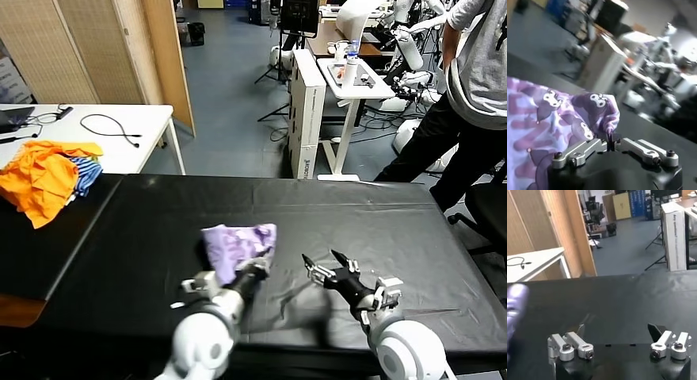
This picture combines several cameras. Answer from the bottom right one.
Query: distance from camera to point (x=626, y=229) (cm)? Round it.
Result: That's 546 cm.
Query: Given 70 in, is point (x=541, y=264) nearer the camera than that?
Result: yes
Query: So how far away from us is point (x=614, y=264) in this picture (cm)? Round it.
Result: The camera is 308 cm from point (x=614, y=264).
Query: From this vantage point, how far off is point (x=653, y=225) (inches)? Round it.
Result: Roughly 201 in.
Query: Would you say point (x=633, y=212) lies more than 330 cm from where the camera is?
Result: yes
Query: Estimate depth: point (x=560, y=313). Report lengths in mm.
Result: Depth: 495 mm.
